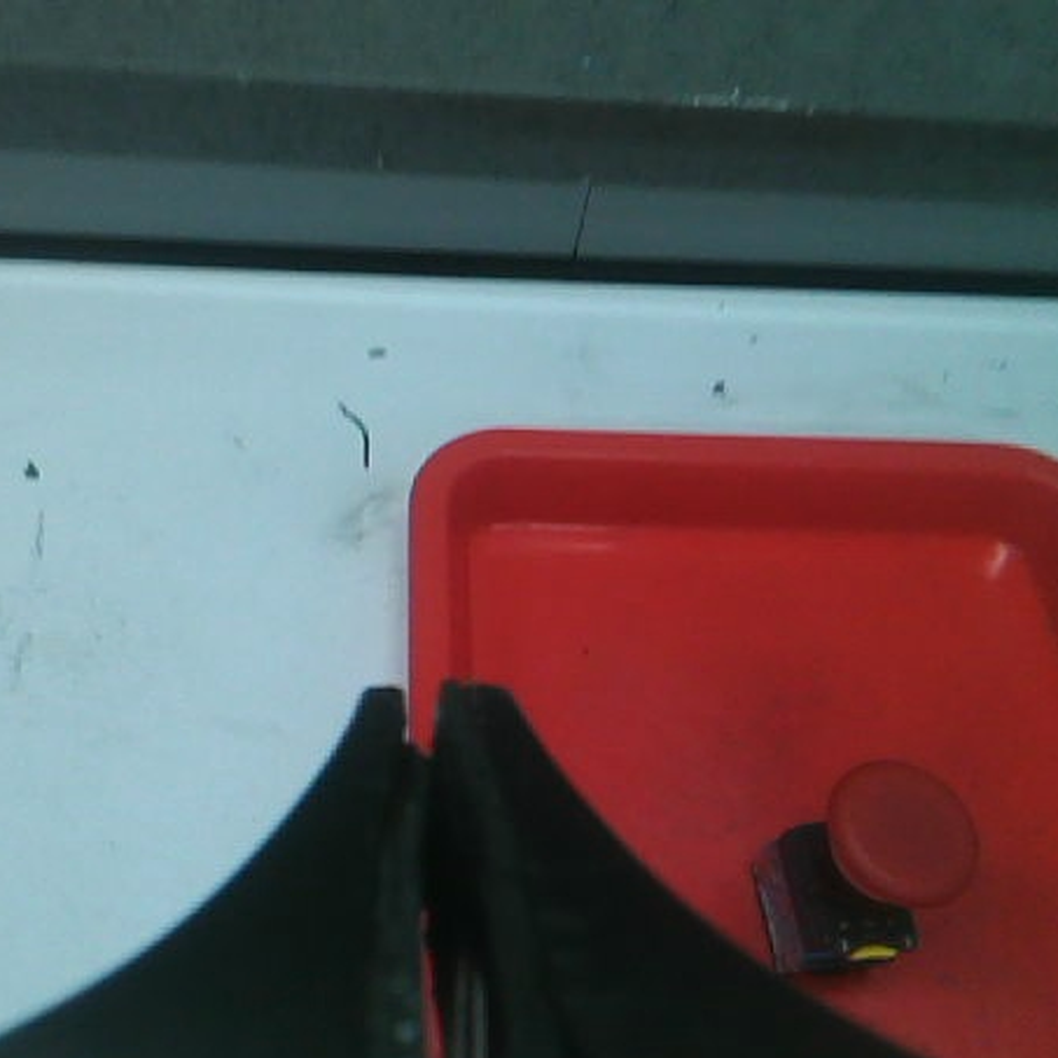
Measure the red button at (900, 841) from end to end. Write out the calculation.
True size ≈ 3.7 cm
Edge pixels: (886, 902), (919, 769)
Size in the image = √((919 − 886)² + (902 − 769)²) = 137 px
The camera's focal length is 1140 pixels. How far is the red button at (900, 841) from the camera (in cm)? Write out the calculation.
Distance = focal length × true size ÷ size in the image = 1140 × 3.7 ÷ 137 = 30.8 cm
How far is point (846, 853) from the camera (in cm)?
28.9
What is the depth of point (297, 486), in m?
0.445
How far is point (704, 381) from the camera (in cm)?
49.4
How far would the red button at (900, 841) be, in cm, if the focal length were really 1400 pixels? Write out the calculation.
Distance = focal length × true size ÷ size in the image = 1400 × 3.7 ÷ 137 = 37.8 cm
